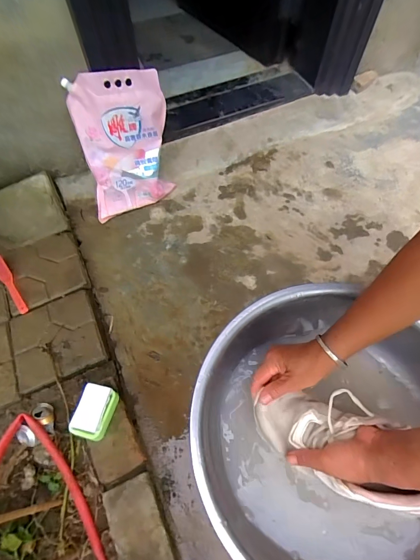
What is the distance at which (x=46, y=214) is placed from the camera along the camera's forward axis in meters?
1.12

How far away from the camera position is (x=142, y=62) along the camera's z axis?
1581 millimetres

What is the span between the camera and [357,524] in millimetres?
396

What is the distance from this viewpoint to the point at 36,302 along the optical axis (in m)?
1.01

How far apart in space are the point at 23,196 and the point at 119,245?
381 mm

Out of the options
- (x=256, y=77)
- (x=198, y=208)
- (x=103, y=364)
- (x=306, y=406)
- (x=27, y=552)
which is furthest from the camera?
(x=256, y=77)

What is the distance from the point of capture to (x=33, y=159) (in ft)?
3.73

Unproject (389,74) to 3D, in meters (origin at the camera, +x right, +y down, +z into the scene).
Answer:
(0.814, -0.929, 1.466)

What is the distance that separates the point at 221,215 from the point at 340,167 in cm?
53.3

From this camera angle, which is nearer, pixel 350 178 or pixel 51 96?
pixel 51 96

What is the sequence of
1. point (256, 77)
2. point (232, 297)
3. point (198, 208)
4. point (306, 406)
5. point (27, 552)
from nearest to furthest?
point (306, 406) → point (27, 552) → point (232, 297) → point (198, 208) → point (256, 77)

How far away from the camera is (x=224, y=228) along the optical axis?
1164mm

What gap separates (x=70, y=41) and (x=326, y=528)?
46.72 inches

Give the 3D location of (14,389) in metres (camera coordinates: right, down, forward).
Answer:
(-0.550, 0.308, 0.902)

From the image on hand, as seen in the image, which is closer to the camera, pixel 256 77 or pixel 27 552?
pixel 27 552

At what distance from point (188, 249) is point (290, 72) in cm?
98.6

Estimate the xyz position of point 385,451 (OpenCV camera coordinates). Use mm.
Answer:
(190, 186, 350)

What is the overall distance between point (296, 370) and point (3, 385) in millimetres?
863

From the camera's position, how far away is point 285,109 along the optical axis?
4.514ft

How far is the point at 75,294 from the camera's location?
1006 mm

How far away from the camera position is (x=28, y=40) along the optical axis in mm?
870

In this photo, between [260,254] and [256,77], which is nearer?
[260,254]

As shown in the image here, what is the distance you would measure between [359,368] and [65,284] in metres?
0.88
